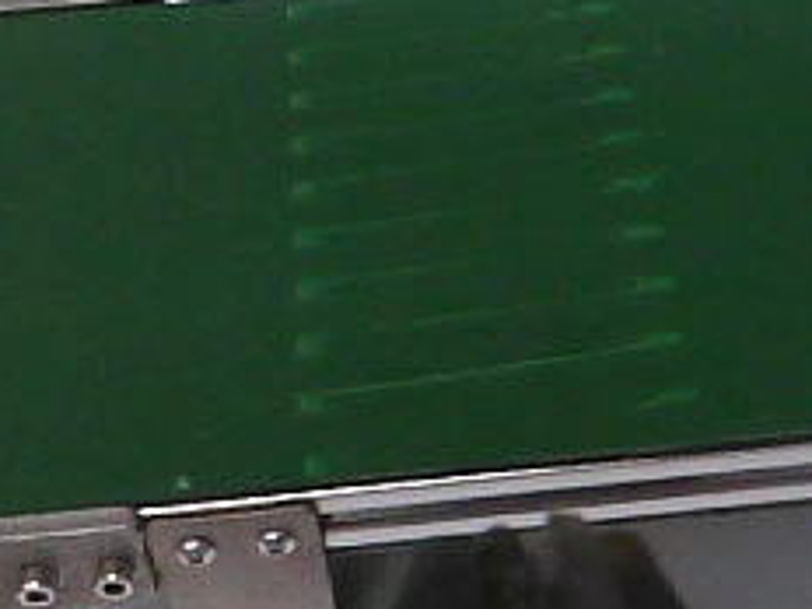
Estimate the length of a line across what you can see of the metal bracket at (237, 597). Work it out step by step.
Real span ≈ 3.3 cm
Edge pixels: (166, 606), (329, 586)
Span in pixels = √((329 - 166)² + (606 - 586)²) = 164 px
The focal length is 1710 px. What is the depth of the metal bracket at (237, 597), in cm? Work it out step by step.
Distance from the camera = focal length · real span / span in pixels = 1710 · 3.3 / 164 = 34.4 cm
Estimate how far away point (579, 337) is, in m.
0.356
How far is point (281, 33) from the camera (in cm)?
42.0
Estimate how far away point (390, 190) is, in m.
0.385
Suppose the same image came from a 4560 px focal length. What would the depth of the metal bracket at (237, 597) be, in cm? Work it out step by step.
Distance from the camera = focal length · real span / span in pixels = 4560 · 3.3 / 164 = 91.8 cm
